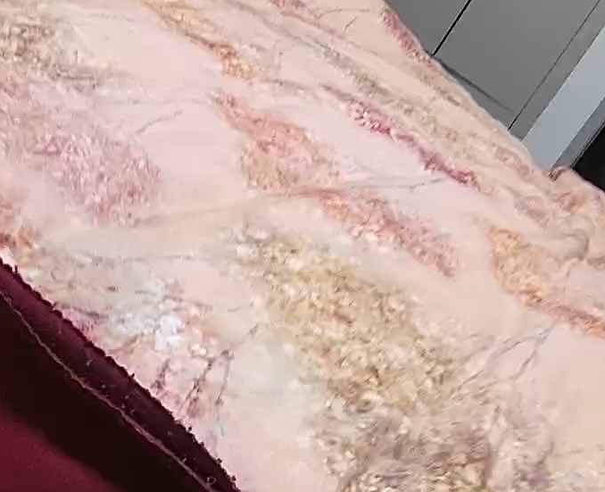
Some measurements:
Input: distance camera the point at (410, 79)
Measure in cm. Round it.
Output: Around 121 cm
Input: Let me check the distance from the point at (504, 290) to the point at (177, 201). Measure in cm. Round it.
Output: Around 31 cm
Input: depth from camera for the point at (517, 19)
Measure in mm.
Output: Around 2461 mm
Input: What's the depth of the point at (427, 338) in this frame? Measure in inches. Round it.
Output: Around 17 in
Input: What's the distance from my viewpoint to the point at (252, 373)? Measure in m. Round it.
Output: Around 0.31 m
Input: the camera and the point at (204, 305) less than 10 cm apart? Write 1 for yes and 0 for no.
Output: 0
